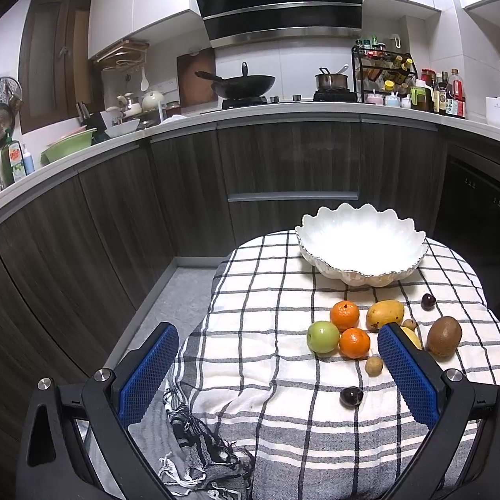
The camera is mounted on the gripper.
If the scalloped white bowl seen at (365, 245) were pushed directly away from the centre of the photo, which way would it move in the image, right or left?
Right
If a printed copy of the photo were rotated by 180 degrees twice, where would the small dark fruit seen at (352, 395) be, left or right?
Right
